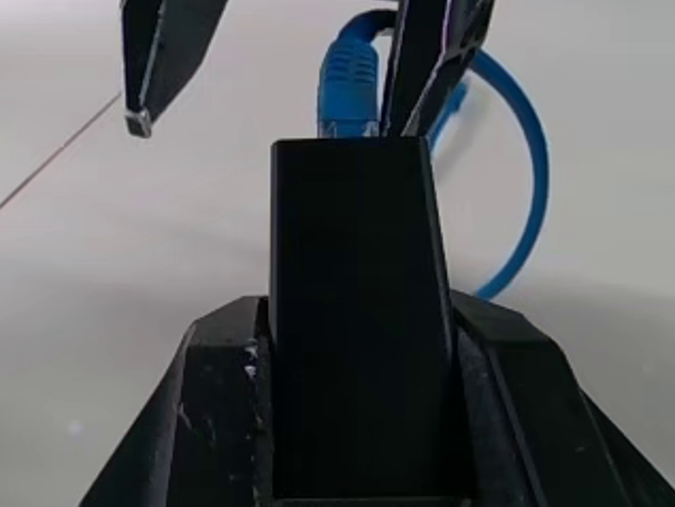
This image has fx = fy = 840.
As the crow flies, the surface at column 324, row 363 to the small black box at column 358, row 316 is 0.006 m.
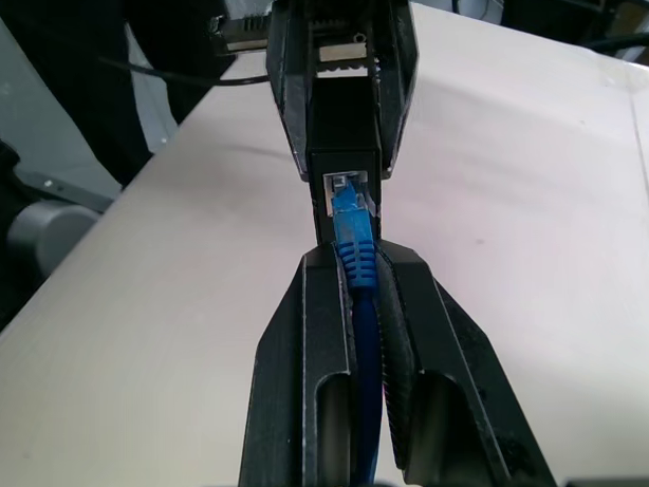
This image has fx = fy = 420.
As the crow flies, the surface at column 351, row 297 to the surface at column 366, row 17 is 0.094 m.
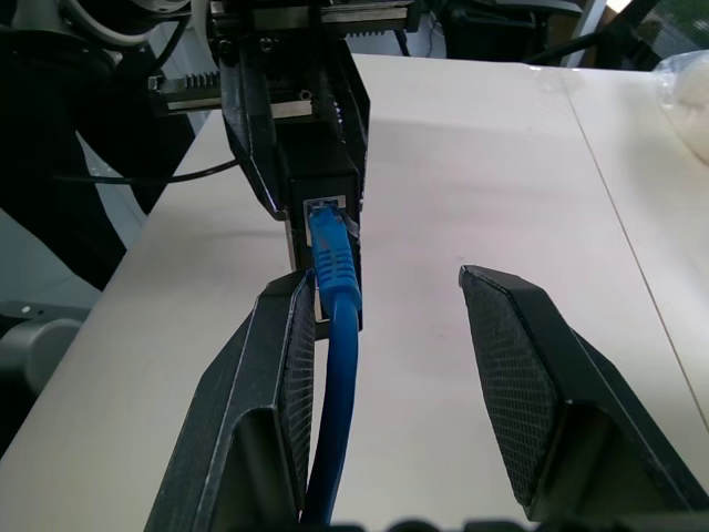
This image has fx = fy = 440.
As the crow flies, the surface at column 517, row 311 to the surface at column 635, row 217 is 0.368 m.
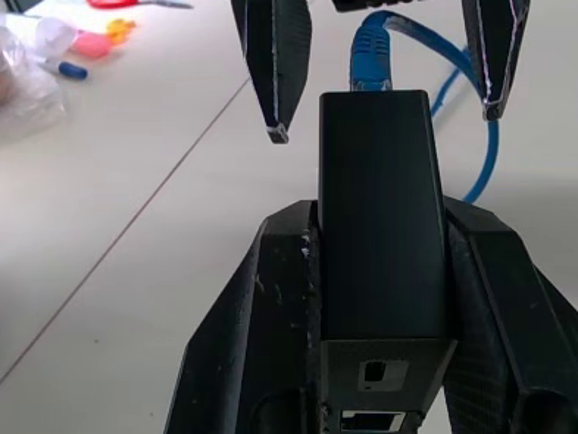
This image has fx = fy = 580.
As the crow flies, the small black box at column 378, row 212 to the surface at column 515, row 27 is 0.058 m.
